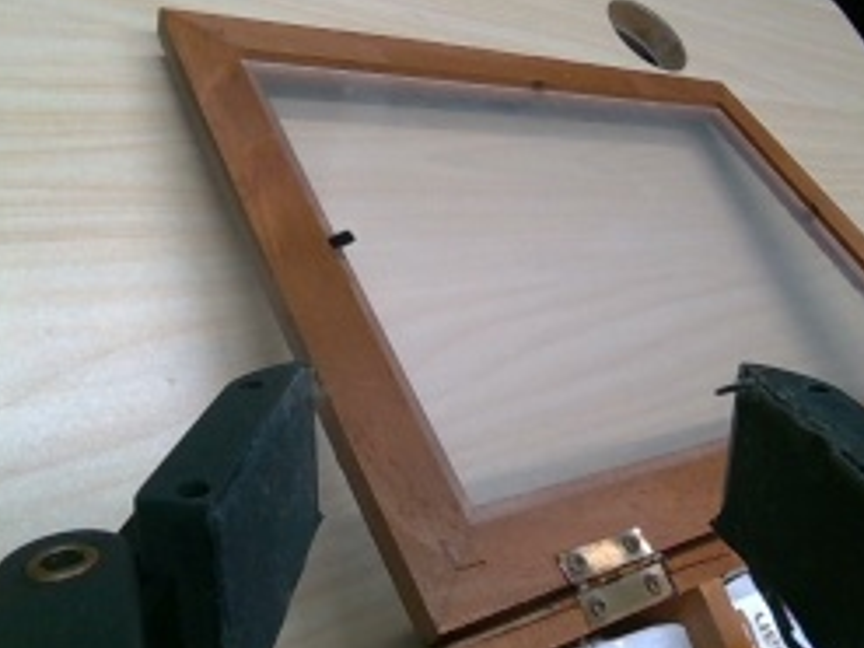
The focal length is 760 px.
Give me the width of the metal latch at pixel column 613, row 569, please. [cm]

1.5 cm

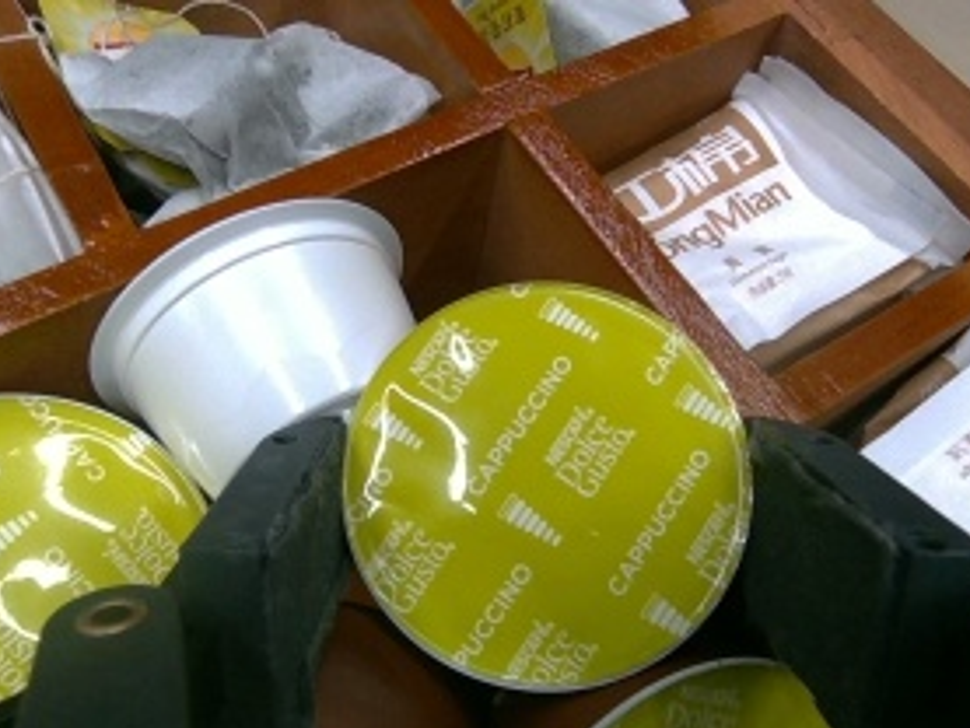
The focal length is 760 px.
Give me the width of the lid at pixel column 544, row 481, please. [cm]

4.4 cm

